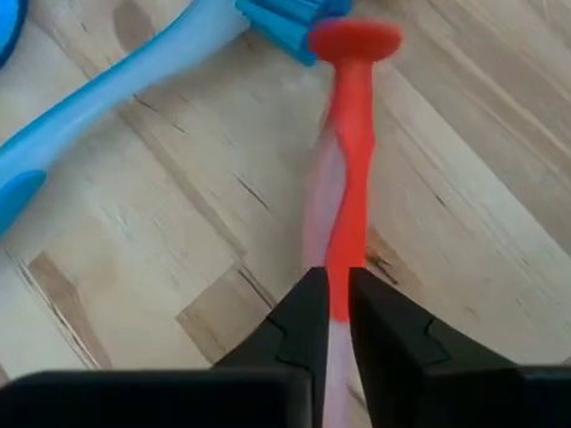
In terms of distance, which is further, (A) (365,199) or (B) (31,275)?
(B) (31,275)

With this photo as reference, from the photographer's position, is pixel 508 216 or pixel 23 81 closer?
pixel 508 216

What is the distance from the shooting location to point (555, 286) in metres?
0.130

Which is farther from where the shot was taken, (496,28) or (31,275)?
(31,275)

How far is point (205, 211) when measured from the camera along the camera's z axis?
0.164m

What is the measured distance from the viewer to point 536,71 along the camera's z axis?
5.07 inches

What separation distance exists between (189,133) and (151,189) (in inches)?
1.14

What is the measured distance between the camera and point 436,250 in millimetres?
140

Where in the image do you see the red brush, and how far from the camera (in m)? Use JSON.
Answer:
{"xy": [343, 177], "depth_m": 0.138}

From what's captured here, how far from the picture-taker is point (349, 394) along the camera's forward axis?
0.148 m

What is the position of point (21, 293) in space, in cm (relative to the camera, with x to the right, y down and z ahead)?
(-12.3, 3.7, 19.1)

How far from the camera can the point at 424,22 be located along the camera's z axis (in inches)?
5.41

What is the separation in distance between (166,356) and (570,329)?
0.508 ft

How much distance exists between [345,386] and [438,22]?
0.447 ft

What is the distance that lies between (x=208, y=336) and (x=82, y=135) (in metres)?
0.103

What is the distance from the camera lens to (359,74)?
5.29 inches

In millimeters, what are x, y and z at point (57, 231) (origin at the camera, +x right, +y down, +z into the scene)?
(-103, 8, 184)

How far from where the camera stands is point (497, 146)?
133 millimetres
